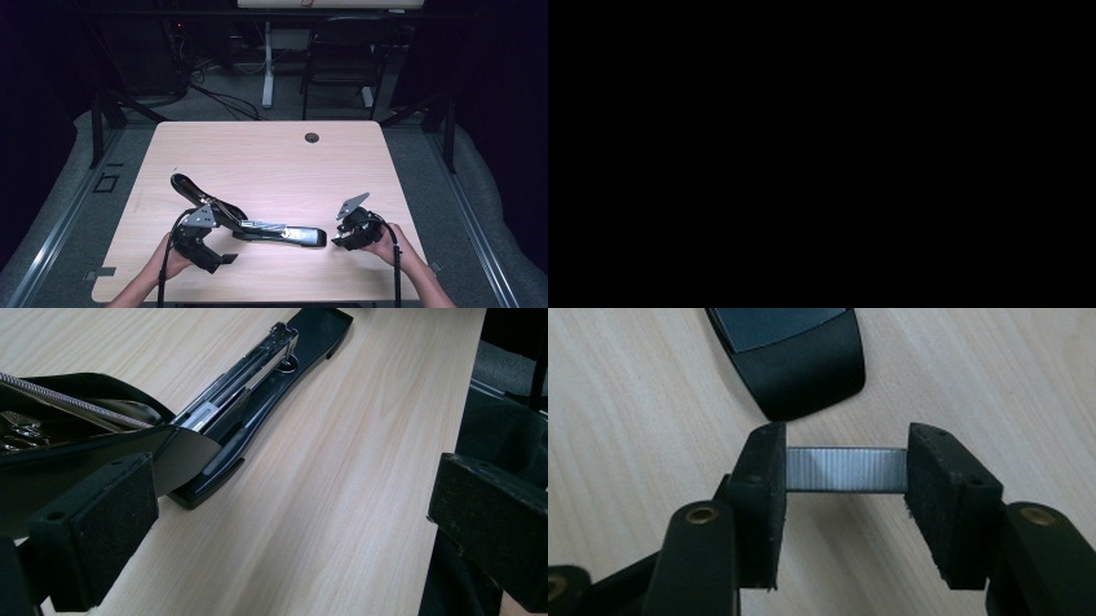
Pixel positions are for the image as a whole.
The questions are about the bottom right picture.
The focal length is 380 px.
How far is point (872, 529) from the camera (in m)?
0.13
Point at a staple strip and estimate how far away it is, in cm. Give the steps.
Location: (846, 470)
Edge pixels: (847, 448), (847, 491)
Size in pixels = 491 - 448 = 43 px
Actual size ~ 1.1 cm
Depth = focal length * actual size / size in pixels = 380 * 1.1 / 43 = 9.7 cm
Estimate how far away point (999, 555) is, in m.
0.07
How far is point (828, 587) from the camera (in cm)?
13.1
